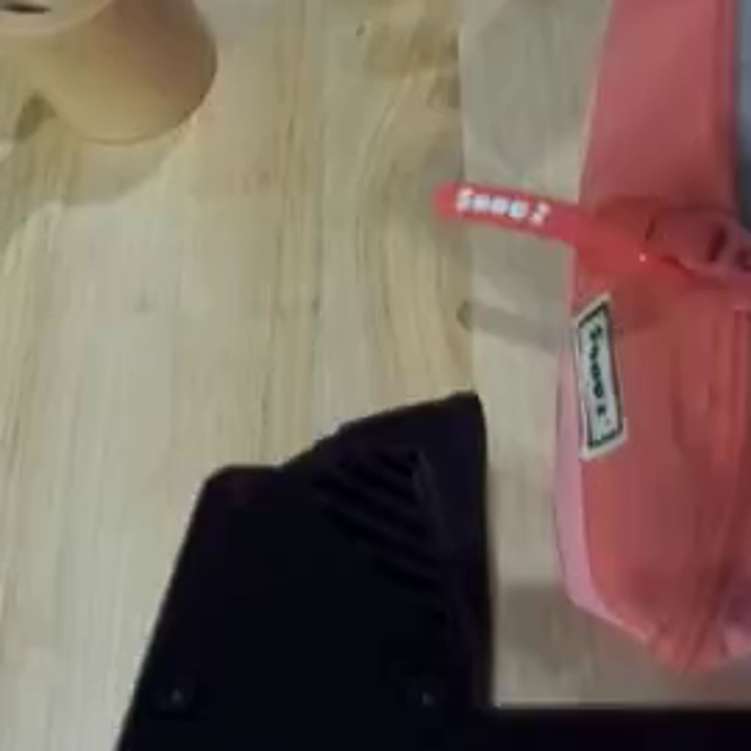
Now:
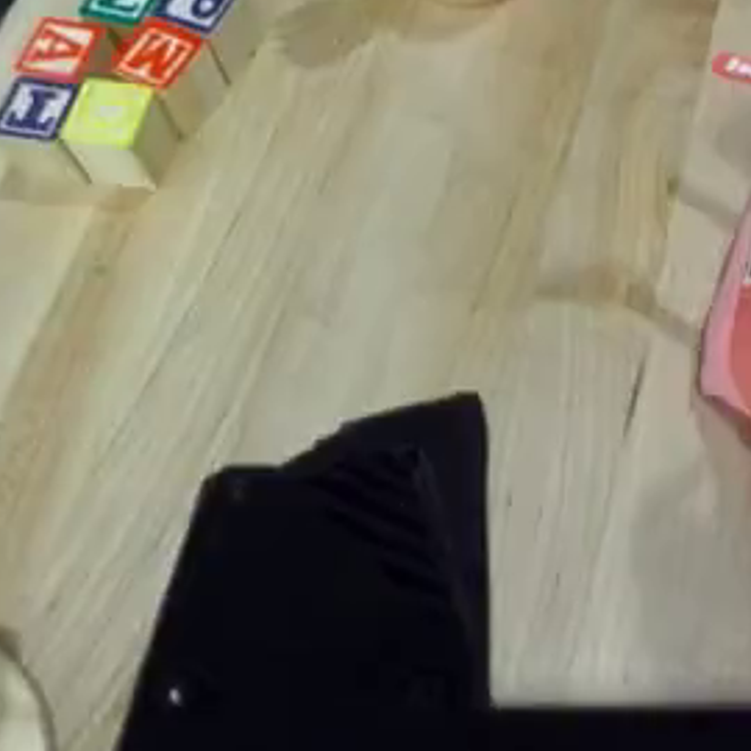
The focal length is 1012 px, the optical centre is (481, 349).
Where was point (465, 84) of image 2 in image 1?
[166, 247]
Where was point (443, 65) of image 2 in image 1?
[131, 228]
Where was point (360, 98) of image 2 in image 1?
[34, 307]
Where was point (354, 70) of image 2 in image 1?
[18, 270]
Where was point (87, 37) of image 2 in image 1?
out of view
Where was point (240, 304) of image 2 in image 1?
out of view
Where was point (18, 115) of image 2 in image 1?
out of view
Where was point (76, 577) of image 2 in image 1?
out of view
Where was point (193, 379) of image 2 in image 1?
out of view
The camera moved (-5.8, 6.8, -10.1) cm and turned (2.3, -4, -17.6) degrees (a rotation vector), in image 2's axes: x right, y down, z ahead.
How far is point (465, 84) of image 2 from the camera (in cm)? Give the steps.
Same point in image 1: (166, 247)
Lens distortion: small
With the camera's turn undone = (166, 247) rotated by (-2.3, 4, 17.6) degrees = (280, 211)
Parallax in x = 280 - 465 = -185 px
Pixels from centre = 280 - 481 = -201 px
Depth = (focal length × move right - pixels from centre × move ahead) / parallax = (1012 × (-5.8) - (-201) × (-10.1)) / (-185) = (-5869.6 - 2030.1) / (-185) = -7899.7 / (-185) = 42.7 cm
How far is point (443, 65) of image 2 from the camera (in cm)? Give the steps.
Same point in image 1: (131, 228)
Lens distortion: small
With the camera's turn undone = (131, 228) rotated by (-2.3, 4, 17.6) degrees = (254, 184)
Parallax in x = 254 - 443 = -189 px
Pixels from centre = 254 - 481 = -227 px
Depth = (focal length × move right - pixels from centre × move ahead) / parallax = (1012 × (-5.8) - (-227) × (-10.1)) / (-189) = (-5869.6 - 2292.7) / (-189) = -8162.3 / (-189) = 43.2 cm
